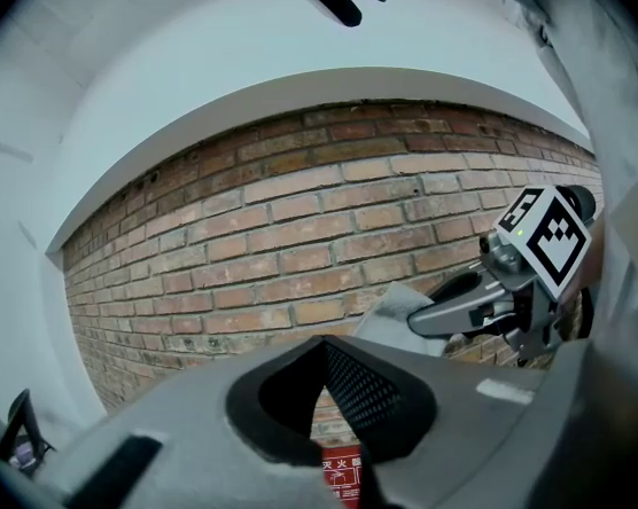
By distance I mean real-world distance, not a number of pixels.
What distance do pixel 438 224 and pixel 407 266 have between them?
0.131m

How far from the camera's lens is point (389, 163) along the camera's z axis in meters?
0.370

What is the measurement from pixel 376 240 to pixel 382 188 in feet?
0.399

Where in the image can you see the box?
(341,482)

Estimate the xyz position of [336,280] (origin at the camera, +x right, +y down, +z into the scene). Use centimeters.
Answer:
(3.9, 5.6, 37.1)

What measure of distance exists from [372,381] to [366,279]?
31.3 cm

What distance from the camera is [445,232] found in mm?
359

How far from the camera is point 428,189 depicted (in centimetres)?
36.3

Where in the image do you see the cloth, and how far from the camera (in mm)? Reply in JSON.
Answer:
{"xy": [398, 313], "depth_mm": 174}

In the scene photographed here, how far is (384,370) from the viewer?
0.064 meters

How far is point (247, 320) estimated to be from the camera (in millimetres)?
379

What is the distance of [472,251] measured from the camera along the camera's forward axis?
1.157 feet

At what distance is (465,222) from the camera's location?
0.356 m

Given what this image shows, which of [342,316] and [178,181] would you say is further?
[178,181]

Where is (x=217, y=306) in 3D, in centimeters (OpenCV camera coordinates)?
(-25.1, 13.0, 38.4)

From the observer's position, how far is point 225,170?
0.393 m

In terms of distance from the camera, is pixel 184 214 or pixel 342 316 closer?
pixel 342 316

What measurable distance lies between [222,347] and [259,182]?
42.9 cm
